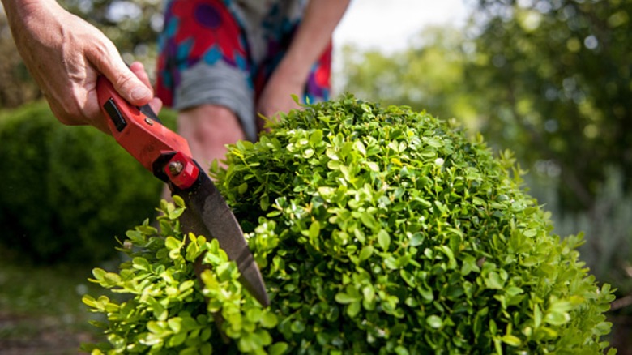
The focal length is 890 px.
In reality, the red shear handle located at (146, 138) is 3.9 cm wide.
